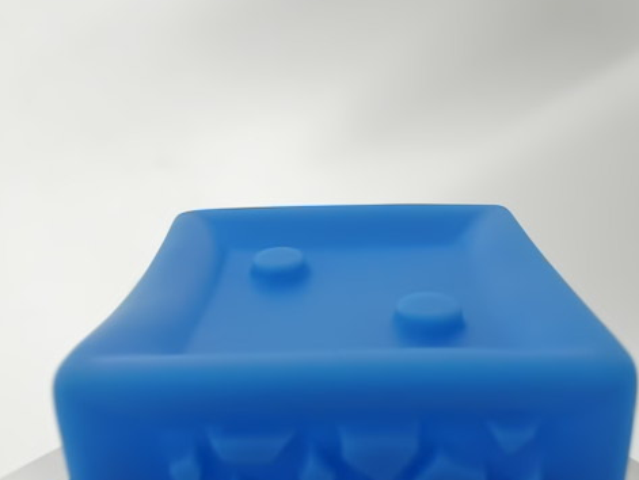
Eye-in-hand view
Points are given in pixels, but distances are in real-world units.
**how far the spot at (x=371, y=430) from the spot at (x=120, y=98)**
24.0cm

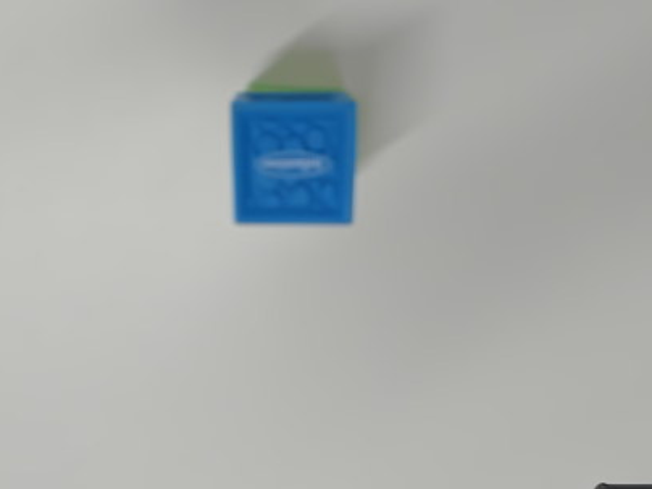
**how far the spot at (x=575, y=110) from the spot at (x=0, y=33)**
31.5cm

